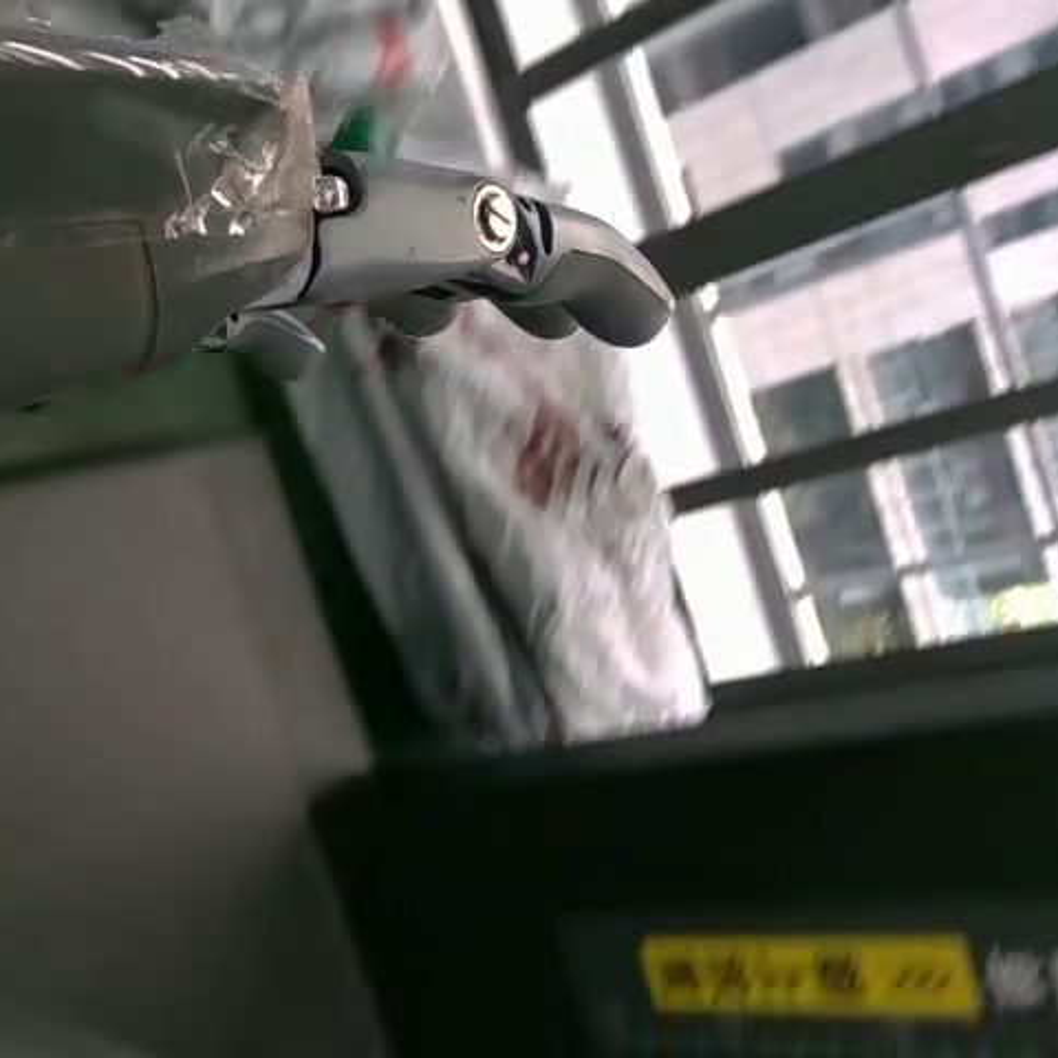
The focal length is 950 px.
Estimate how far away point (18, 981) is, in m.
0.27
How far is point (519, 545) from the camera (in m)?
0.48
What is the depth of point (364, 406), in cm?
47.5
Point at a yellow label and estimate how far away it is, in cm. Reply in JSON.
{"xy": [810, 970], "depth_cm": 29.8}
